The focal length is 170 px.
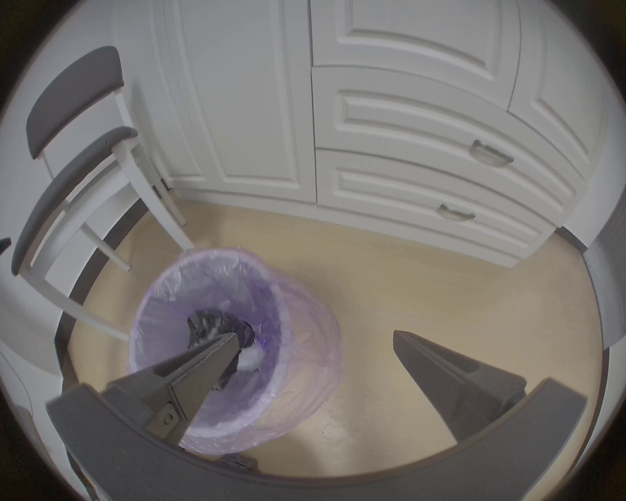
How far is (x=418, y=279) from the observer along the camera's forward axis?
0.437 metres

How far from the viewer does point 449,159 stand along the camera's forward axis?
0.276 metres

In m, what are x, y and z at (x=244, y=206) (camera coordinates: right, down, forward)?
(-0.277, -0.181, 0.650)

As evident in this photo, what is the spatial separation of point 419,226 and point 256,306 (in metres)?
0.494

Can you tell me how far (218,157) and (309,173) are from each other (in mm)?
320

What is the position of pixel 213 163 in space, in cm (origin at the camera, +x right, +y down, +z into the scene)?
(-34.8, -30.8, 49.9)

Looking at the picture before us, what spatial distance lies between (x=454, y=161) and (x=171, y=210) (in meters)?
0.930

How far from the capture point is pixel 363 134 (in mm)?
312

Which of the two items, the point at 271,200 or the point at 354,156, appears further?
the point at 271,200

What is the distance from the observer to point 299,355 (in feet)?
0.512

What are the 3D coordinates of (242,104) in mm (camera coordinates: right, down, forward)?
(-174, -363, 318)

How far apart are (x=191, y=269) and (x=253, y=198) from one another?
1.453 feet

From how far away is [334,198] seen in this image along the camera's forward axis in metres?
0.483

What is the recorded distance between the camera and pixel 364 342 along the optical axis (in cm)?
35.3

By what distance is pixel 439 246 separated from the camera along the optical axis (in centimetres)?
48.7

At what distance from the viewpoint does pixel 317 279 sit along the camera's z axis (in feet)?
1.507

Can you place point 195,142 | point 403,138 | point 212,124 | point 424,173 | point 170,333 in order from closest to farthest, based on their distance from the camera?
1. point 170,333
2. point 403,138
3. point 424,173
4. point 212,124
5. point 195,142

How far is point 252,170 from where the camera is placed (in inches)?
19.17

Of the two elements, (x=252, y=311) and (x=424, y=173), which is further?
(x=424, y=173)

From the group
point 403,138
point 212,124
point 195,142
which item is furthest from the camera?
point 195,142

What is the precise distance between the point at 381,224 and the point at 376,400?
474 mm

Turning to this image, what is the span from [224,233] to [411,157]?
0.623 m

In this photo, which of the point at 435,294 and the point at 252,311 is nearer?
the point at 252,311
